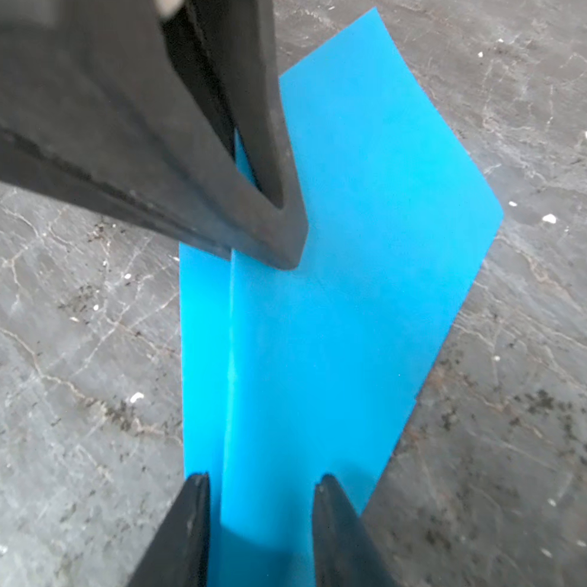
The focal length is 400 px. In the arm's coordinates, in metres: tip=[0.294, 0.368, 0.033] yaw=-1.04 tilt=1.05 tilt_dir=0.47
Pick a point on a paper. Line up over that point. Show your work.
Paper: at (321, 340)
Going straight down, the gripper lands at: (258, 491)
Offset right in the image ≈ 0.017 m
Offset up in the image ≈ 0.035 m
Image right, in the arm's axes = (cos(yaw), sin(yaw)) = (cos(-1.04), sin(-1.04)) = (0.506, -0.862)
Image up, in the arm's axes = (-sin(yaw), cos(yaw)) = (0.862, 0.506)
Move = offset right × image right + offset up × image up = 0.017 × (0.506, -0.862) + 0.035 × (0.862, 0.506) = (0.039, 0.003) m
Goal = tip + move = (0.294, 0.368) + (0.039, 0.003) = (0.333, 0.371) m
Length of the move = √(0.039² + 0.003²) = 0.039 m
Lined up already (within 0.02 m)? 0.039 ≥ 0.02, so no
